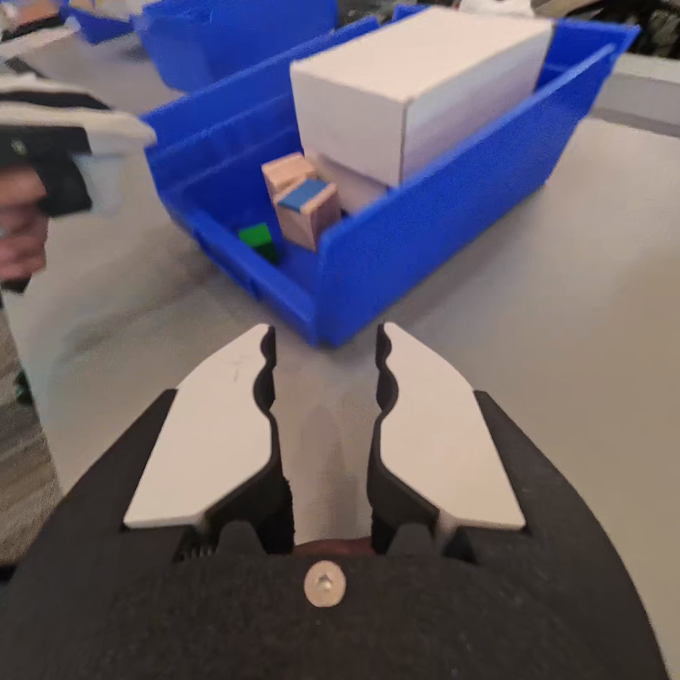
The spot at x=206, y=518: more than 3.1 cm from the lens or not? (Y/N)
Y
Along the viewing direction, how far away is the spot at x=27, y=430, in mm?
974 mm
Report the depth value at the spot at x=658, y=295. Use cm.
23.4 cm
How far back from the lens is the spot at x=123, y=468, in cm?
6.7 cm
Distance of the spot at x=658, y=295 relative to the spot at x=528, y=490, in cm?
25.0 cm
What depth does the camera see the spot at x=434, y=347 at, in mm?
226 mm
